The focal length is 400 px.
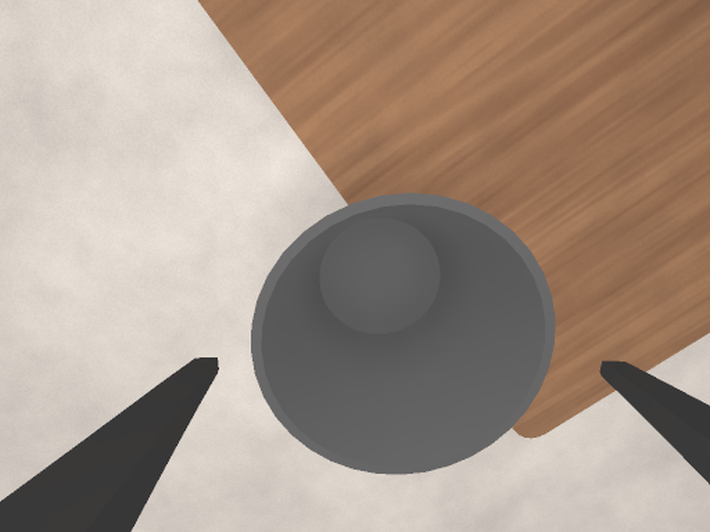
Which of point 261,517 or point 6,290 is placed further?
point 261,517

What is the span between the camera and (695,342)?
8.23 inches

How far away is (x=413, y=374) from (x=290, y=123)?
11.7 cm

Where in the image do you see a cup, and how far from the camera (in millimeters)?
(402,334), 189 millimeters

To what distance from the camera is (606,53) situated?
16.9 cm

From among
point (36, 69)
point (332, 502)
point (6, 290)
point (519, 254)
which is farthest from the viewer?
point (332, 502)

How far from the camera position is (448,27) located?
16.4 cm

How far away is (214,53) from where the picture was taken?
166 mm

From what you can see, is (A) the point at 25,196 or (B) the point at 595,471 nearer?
(A) the point at 25,196

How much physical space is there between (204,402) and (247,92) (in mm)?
152

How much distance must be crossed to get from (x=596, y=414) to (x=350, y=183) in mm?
182

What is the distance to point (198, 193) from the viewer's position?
0.589 feet

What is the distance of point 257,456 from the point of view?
0.22m

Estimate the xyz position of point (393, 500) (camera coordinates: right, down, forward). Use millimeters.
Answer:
(22, 133, 227)

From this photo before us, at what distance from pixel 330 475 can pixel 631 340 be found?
6.83 inches

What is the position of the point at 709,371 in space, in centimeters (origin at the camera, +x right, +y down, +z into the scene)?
(18.9, 5.7, 21.4)

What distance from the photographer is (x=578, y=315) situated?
7.85 inches

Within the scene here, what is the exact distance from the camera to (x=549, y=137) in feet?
0.58
